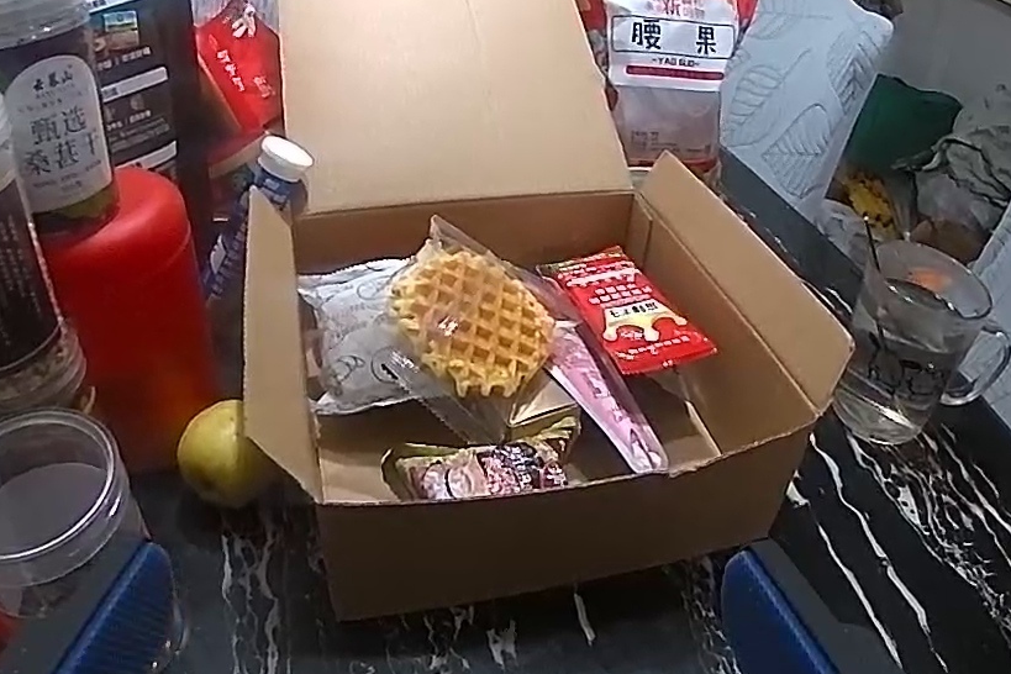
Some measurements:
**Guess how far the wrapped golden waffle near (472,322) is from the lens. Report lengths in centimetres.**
about 39.3 centimetres

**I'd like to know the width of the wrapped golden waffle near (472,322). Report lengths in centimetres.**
about 9.1 centimetres

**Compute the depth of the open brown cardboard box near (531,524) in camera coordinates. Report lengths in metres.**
about 0.307 metres

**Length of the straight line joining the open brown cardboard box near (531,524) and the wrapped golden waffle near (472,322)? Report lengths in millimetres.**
about 122 millimetres

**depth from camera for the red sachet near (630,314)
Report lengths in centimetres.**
about 43.2 centimetres

